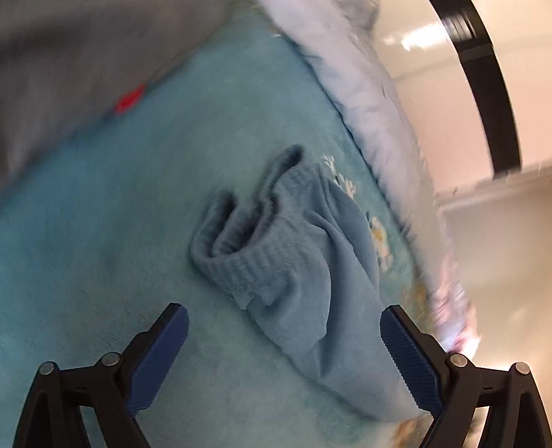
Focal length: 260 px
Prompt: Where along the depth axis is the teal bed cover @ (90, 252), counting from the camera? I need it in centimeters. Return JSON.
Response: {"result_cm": 10}

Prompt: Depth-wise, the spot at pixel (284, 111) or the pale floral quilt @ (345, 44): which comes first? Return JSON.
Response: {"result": "spot at pixel (284, 111)"}

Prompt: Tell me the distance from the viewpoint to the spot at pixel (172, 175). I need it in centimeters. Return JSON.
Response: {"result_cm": 15}

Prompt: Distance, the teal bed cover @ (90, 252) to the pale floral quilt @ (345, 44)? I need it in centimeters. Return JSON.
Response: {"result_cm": 59}

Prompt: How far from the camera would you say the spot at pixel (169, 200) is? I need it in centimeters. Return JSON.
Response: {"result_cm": 15}

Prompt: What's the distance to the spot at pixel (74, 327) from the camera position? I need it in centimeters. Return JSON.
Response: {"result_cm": 8}

